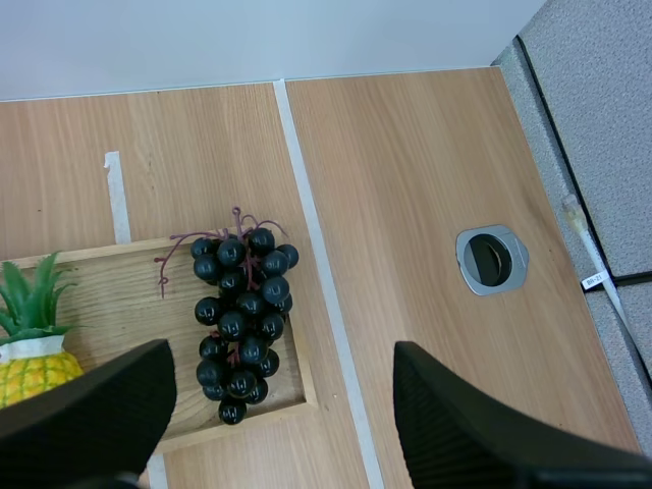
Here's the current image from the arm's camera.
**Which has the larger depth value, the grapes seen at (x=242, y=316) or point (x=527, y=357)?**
Point (x=527, y=357).

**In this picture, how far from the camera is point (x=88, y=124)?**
35.1 cm.

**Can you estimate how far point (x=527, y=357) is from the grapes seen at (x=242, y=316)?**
28.3 cm.

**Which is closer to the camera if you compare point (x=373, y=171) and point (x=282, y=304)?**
Point (x=282, y=304).

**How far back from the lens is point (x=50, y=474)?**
6.7 cm.

